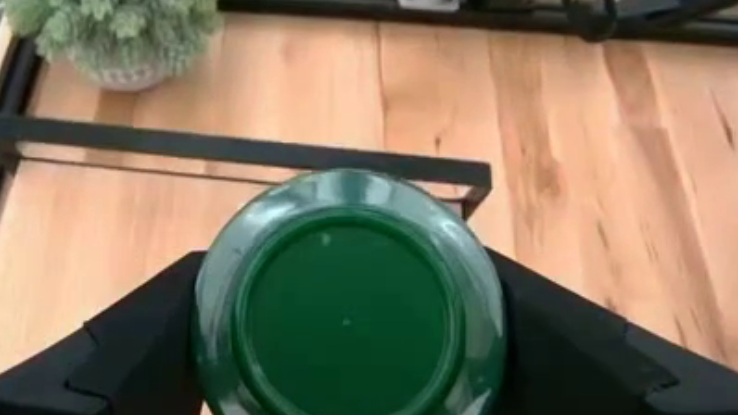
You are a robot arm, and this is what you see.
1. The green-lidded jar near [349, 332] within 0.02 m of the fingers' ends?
Nope.
